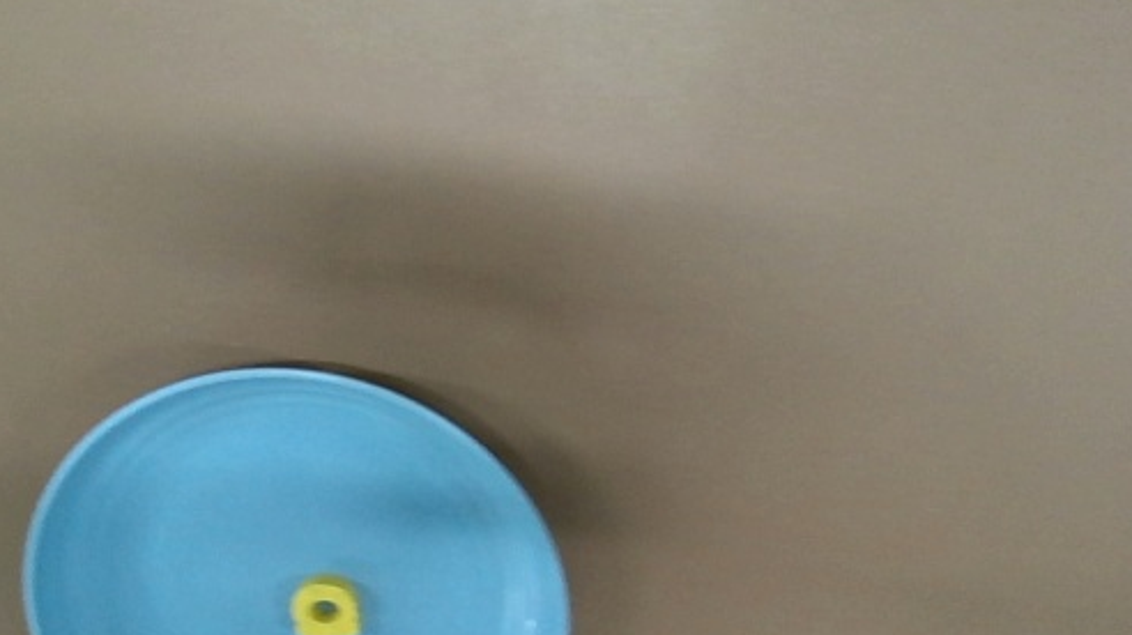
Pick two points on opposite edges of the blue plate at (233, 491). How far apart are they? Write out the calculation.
Physical size ≈ 19.5 cm
Edge pixels: (26, 599), (567, 599)
Apparent size = 567 − 26 = 541 px
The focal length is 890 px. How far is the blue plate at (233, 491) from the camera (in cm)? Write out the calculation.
Depth = focal length × physical size ÷ apparent size = 890 × 19.5 ÷ 541 = 32.1 cm
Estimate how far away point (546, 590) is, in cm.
31.9
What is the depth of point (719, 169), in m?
0.28
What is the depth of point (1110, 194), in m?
0.28
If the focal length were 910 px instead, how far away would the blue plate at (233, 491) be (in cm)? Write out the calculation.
Depth = focal length × physical size ÷ apparent size = 910 × 19.5 ÷ 541 = 32.8 cm
